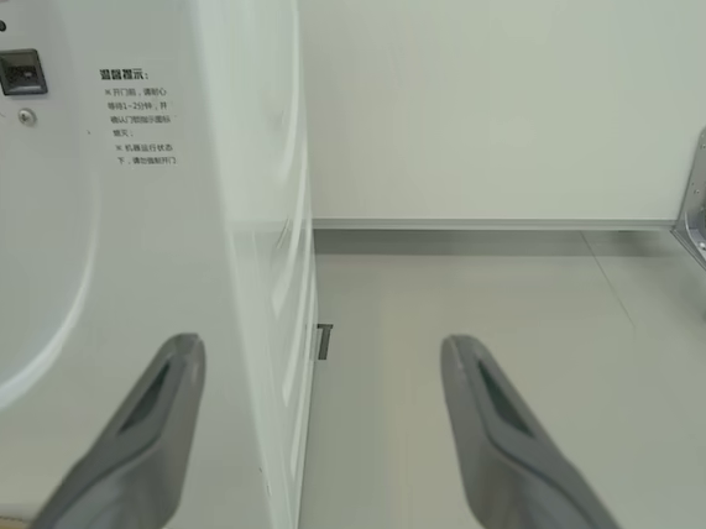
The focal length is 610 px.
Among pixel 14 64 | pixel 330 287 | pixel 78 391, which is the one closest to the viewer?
pixel 14 64

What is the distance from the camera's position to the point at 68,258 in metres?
0.34

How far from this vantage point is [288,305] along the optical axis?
0.54m

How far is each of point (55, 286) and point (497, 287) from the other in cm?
75.8

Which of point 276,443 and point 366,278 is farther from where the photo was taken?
point 366,278

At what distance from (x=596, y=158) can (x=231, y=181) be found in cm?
76.2

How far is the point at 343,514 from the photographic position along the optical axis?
1.972 feet

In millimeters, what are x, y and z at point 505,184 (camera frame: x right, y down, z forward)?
(227, -119, 963)

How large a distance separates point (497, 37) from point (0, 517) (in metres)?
0.81

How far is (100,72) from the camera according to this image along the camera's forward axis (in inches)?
10.94

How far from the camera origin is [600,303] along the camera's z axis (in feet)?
3.08

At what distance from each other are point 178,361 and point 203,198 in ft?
0.73

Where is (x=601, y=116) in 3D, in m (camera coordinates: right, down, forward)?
(0.348, -0.207, 0.918)

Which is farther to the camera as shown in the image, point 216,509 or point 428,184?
point 428,184

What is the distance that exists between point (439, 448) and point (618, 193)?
522 millimetres

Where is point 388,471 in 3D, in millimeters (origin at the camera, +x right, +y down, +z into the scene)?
(39, 230, 653)

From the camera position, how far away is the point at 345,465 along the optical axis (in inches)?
26.05

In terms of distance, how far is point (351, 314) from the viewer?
930 mm

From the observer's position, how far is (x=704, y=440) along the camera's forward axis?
0.69 meters

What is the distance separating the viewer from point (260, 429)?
38.9 cm

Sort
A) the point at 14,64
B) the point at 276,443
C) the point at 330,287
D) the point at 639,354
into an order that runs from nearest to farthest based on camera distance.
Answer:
the point at 14,64, the point at 276,443, the point at 639,354, the point at 330,287

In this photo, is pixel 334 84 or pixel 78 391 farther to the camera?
pixel 334 84

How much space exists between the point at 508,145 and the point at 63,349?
29.38 inches
